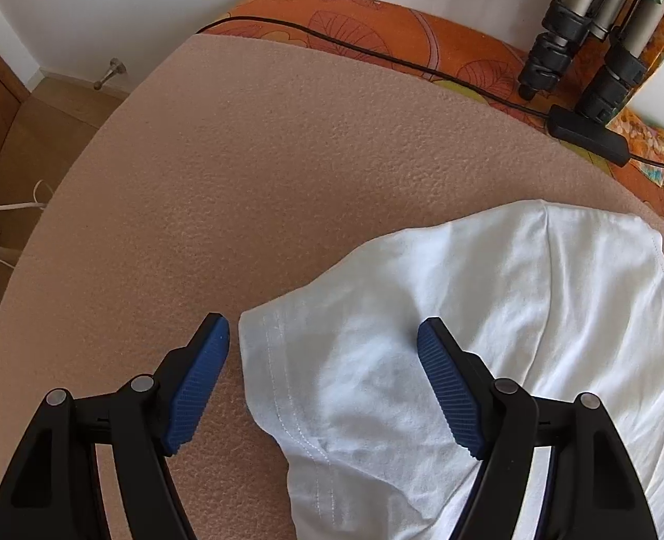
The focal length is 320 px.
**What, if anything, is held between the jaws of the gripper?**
Nothing appears to be held

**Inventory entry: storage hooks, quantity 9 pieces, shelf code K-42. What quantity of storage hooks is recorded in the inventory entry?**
9 pieces

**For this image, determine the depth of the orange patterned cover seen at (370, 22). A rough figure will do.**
Somewhere near 8 inches.

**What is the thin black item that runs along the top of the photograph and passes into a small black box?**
It is an electrical cable.

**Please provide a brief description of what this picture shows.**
A black two-jawed gripper with blue pads is positioned above a white piece of fabric lying on a brown surface, with an orange patterned fabric and a black cable behind it.

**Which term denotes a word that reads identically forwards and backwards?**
A palindrome

